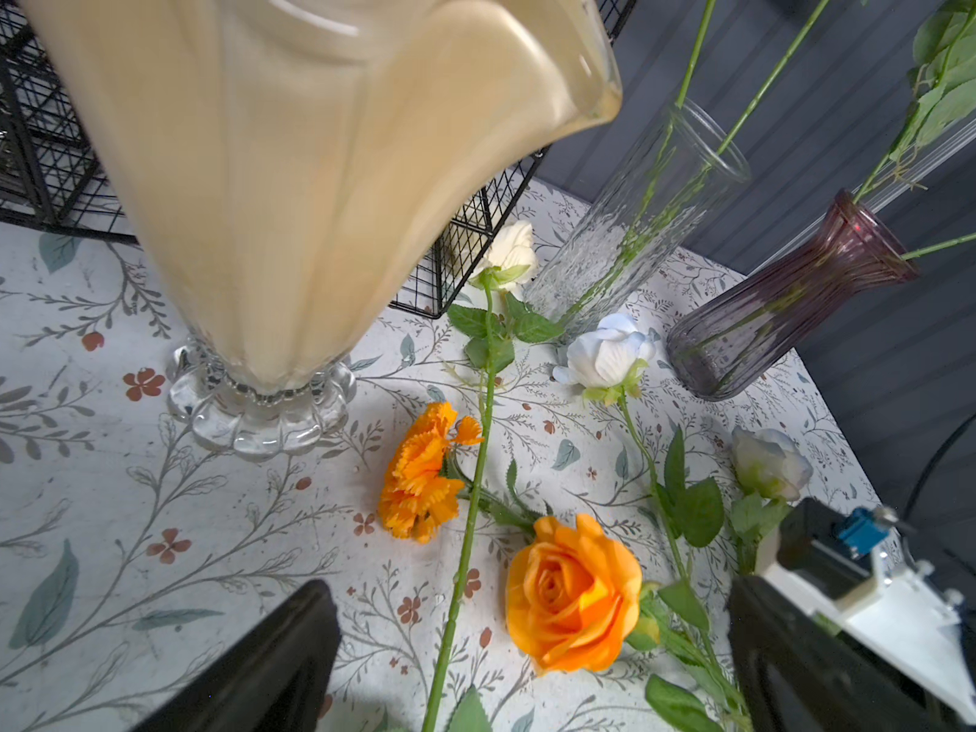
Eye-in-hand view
True or false: from the camera, it is false that the purple vase is left of the orange rose seen at <576, 577>? true
With x counting up from the image's left edge, would assigning the orange rose seen at <576, 577>'s x to the purple vase by mistake give an x that is too large or too small? too small
